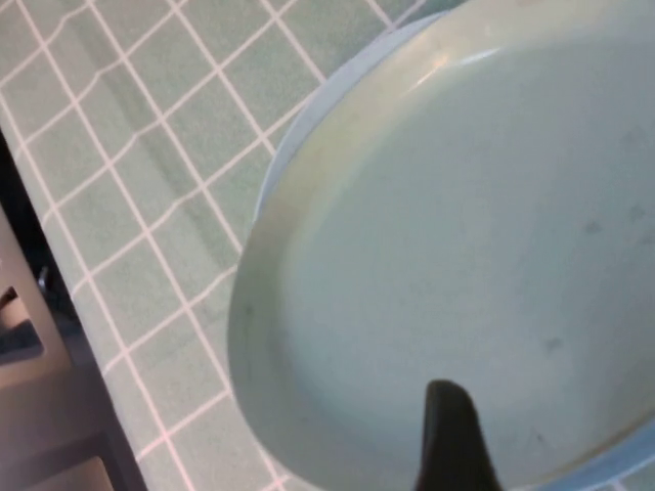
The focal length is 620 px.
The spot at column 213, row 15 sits 13 inches from the camera.
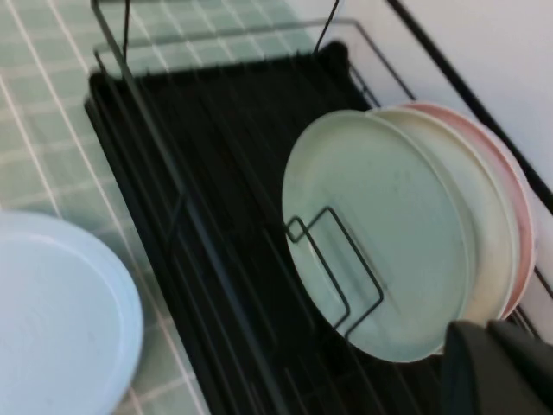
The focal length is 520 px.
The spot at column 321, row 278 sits 17 inches from the camera.
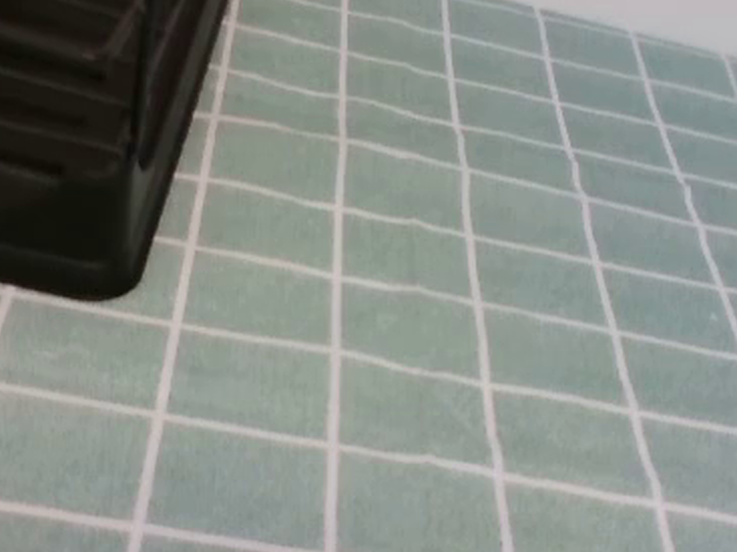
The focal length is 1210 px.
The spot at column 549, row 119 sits 18 inches from the camera.
